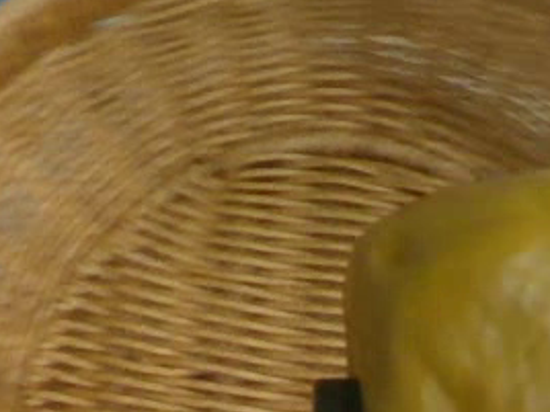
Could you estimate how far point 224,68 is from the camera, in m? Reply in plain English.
Point 224,68 sits 0.342 m from the camera.
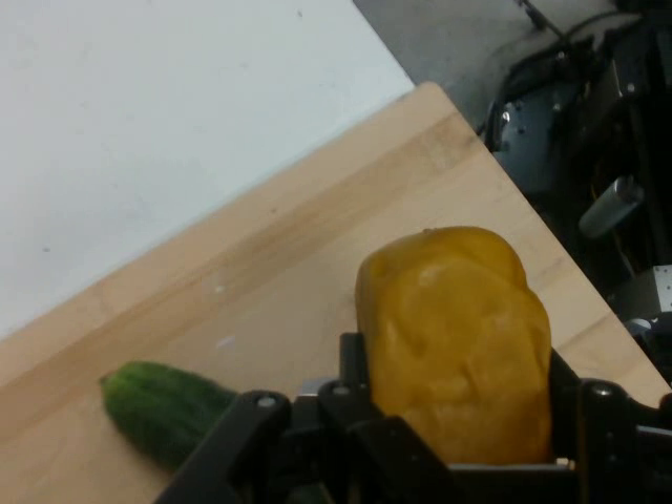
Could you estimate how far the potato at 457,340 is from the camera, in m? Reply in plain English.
The potato at 457,340 sits 0.150 m from the camera.
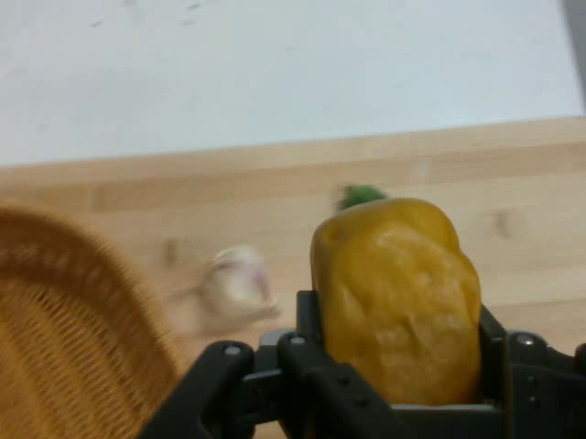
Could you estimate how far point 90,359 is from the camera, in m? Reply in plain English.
Point 90,359 sits 0.373 m from the camera.
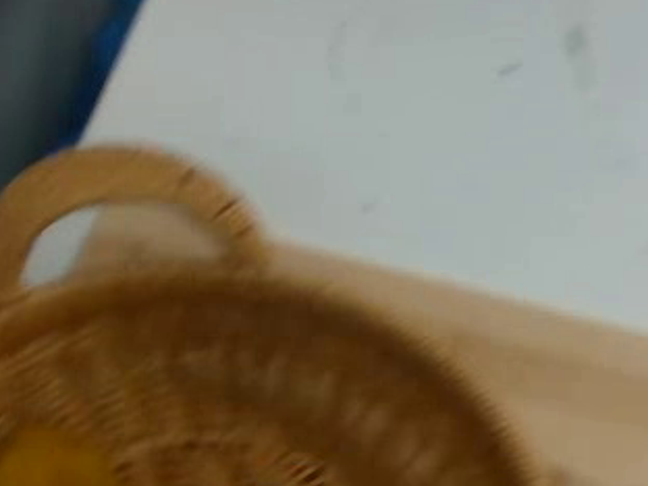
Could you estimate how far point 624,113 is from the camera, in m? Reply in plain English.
Point 624,113 sits 0.554 m from the camera.
